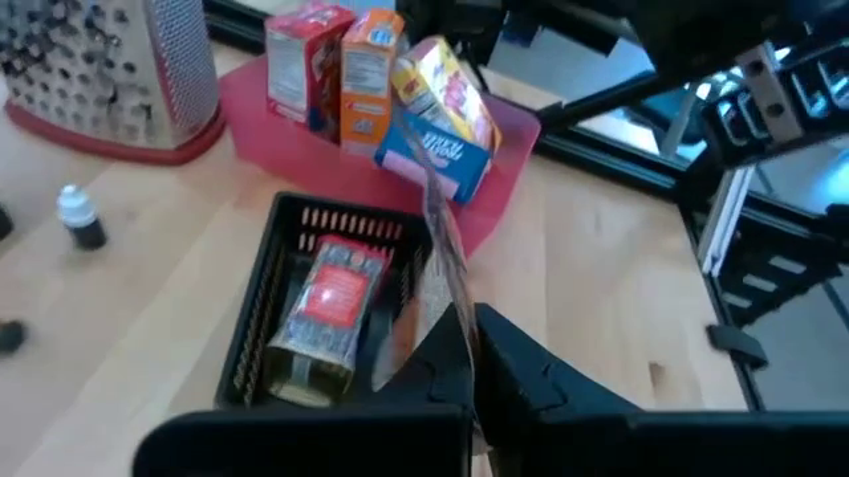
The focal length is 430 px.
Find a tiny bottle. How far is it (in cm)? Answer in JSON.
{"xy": [77, 213], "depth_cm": 26.5}
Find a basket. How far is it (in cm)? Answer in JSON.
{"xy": [305, 217], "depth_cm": 30.5}
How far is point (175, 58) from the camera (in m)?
0.31
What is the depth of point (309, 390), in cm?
24.0
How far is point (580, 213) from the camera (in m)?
0.47
